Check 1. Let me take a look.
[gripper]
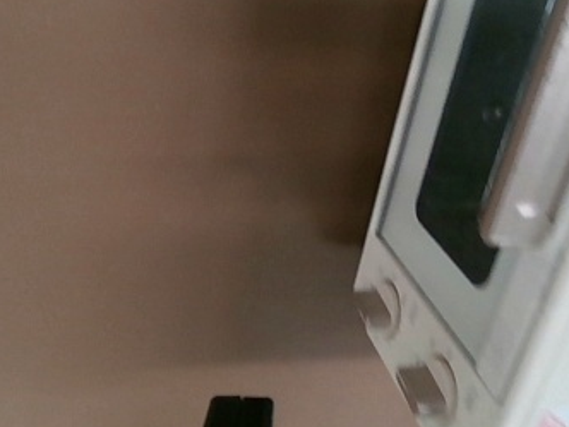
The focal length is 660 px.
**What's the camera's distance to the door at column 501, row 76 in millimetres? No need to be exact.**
323 mm

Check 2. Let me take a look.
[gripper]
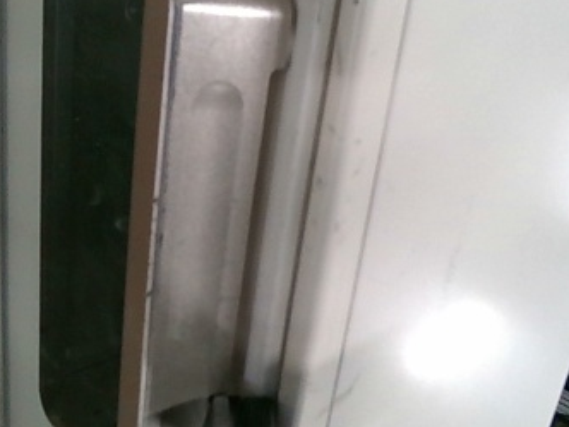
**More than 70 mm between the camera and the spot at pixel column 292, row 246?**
yes

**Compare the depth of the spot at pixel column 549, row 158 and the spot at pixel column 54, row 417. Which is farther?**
the spot at pixel column 54, row 417

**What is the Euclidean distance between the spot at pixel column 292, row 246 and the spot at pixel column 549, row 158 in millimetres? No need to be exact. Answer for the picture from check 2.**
101 mm

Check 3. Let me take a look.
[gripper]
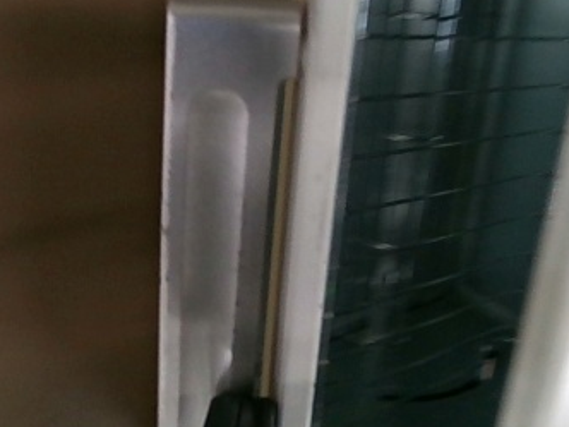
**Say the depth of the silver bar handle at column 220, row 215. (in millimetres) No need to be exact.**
143 mm

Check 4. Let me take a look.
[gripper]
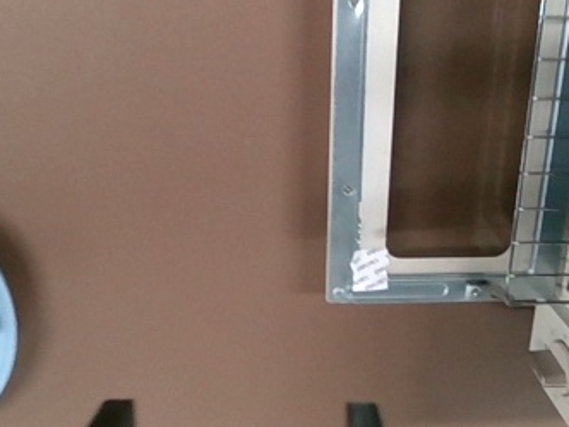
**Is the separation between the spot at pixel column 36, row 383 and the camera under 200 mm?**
no

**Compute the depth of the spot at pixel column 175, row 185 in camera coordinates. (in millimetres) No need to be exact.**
466 mm

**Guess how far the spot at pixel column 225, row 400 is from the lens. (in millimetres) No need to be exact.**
535 mm

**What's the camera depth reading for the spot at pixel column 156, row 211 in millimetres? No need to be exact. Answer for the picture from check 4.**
472 mm

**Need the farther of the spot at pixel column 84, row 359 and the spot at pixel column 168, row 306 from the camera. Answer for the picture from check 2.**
the spot at pixel column 84, row 359

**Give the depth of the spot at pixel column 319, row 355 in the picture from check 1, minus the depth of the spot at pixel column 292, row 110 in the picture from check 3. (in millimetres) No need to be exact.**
403 mm

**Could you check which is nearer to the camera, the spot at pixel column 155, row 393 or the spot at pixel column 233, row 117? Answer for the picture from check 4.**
the spot at pixel column 233, row 117

